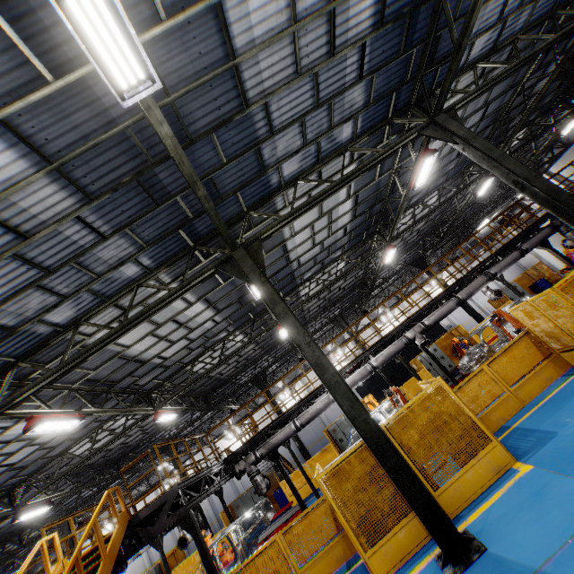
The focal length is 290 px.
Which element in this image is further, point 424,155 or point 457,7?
point 424,155

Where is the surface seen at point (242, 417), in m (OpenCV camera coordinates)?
(-5.42, 15.93, 35.03)

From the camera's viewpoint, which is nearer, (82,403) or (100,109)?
(100,109)

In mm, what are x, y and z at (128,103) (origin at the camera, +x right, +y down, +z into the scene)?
(-2043, -2367, 3703)

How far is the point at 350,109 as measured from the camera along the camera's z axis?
27.1ft

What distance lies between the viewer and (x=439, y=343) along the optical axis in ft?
71.5

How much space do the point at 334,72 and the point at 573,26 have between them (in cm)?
996

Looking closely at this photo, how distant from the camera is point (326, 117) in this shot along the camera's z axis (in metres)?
7.94

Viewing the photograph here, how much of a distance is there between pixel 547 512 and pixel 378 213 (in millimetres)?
12610

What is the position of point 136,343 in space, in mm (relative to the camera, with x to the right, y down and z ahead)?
(-5627, 2100, 10750)

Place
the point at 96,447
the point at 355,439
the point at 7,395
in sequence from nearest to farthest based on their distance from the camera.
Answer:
the point at 7,395 < the point at 96,447 < the point at 355,439

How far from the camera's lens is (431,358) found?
12.6 meters

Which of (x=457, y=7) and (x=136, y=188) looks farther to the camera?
(x=457, y=7)

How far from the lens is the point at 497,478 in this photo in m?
6.41

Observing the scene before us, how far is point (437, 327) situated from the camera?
87.4 feet

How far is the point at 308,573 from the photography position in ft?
25.5

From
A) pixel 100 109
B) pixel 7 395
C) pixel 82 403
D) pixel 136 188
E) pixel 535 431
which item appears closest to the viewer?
pixel 100 109

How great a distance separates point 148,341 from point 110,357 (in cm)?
134

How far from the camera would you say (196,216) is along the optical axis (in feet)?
25.6

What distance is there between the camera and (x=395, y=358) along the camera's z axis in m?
16.6

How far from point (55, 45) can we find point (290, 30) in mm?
4018

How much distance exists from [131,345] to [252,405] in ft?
84.0

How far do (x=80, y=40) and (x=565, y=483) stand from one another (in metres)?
9.48
